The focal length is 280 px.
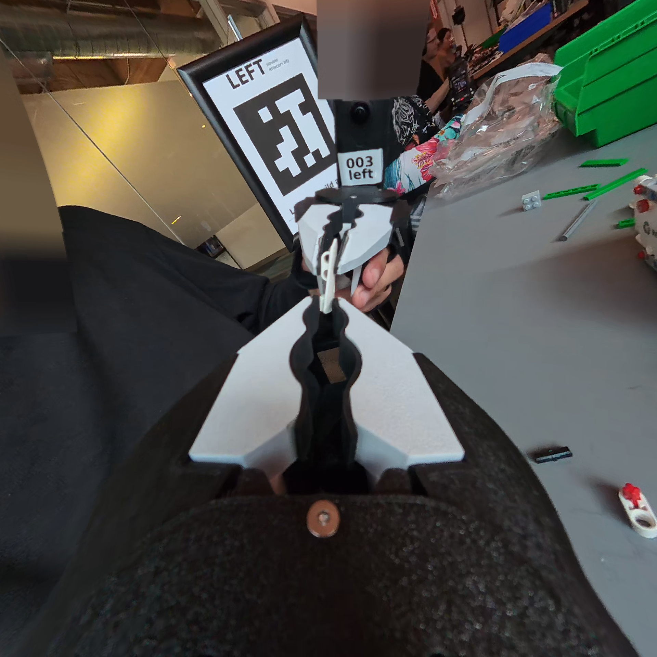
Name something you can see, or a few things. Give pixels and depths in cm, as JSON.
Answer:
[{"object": "table", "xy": [515, 337], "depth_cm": 20.8}, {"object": "bag", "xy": [498, 131], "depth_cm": 45.2}, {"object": "white beam", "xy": [329, 281], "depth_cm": 14.6}]

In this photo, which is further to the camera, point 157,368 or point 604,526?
point 157,368

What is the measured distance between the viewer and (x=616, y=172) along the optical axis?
291mm

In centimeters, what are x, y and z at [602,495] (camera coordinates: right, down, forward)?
(12.3, 7.5, 12.3)

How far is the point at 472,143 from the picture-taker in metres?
0.485

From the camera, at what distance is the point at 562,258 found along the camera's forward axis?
24.2 centimetres

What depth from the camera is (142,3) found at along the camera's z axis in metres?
2.680

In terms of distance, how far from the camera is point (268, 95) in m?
0.473

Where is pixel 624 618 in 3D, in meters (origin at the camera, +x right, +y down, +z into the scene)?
(0.105, 0.103, 0.098)

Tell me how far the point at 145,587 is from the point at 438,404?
0.070 m

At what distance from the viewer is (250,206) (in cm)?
228.0

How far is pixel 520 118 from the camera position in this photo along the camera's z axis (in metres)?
0.404

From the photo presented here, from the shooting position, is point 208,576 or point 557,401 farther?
point 557,401

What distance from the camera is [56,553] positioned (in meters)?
0.198

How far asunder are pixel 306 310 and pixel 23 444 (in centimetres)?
25.5

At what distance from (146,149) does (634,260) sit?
7.821 feet

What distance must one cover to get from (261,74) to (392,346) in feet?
1.906

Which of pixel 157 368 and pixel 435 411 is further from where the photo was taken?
pixel 157 368
